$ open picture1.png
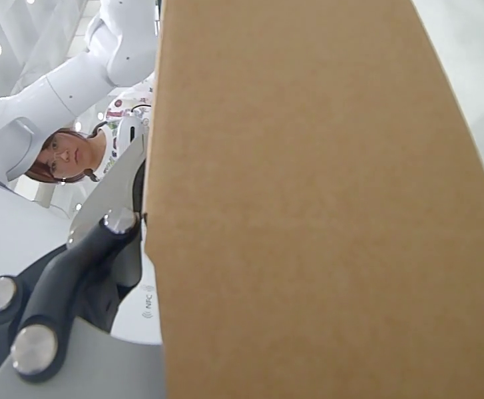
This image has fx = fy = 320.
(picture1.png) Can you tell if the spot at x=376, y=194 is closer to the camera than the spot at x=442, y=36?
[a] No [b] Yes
[b] Yes
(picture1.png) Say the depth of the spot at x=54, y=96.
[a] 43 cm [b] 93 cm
[a] 43 cm
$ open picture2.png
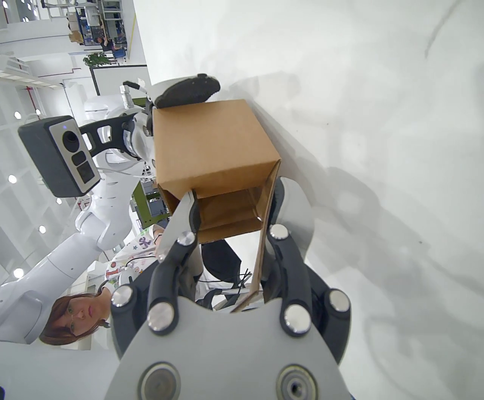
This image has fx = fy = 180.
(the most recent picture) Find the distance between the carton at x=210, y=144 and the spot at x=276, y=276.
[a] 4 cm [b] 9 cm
[b] 9 cm
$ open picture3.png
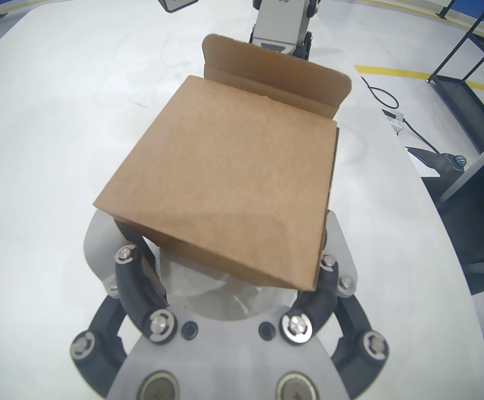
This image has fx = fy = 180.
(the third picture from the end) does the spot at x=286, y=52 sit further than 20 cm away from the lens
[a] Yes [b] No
[b] No
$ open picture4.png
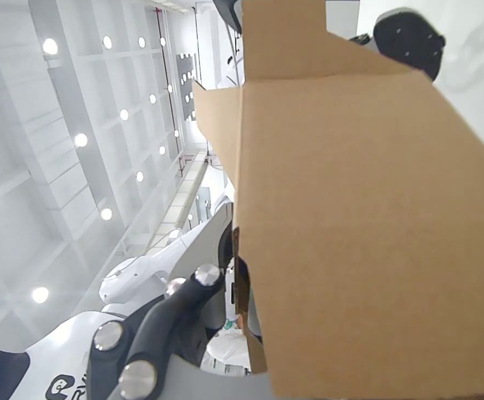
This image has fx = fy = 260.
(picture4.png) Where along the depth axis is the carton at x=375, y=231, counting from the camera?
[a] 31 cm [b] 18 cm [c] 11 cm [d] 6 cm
[d] 6 cm
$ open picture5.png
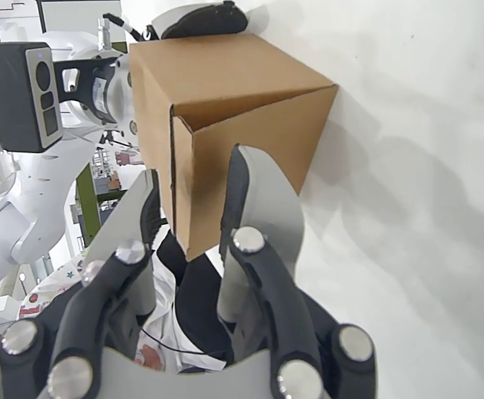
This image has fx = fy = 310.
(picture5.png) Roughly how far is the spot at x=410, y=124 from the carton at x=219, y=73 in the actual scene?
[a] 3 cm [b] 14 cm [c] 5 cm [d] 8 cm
[d] 8 cm
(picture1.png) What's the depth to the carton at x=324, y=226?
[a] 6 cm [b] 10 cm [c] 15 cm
[a] 6 cm
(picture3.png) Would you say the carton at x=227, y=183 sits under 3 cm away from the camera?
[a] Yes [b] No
[b] No
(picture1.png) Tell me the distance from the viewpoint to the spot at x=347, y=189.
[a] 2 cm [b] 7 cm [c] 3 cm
[b] 7 cm
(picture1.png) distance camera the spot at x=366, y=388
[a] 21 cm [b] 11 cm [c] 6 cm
[c] 6 cm
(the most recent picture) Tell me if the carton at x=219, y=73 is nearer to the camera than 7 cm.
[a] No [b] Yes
[a] No
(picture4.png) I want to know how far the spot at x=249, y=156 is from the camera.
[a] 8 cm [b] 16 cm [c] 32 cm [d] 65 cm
[a] 8 cm
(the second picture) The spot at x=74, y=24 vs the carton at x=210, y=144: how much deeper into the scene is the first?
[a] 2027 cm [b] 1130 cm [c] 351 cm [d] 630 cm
[c] 351 cm
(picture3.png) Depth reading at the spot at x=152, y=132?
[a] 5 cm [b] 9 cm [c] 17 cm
[b] 9 cm
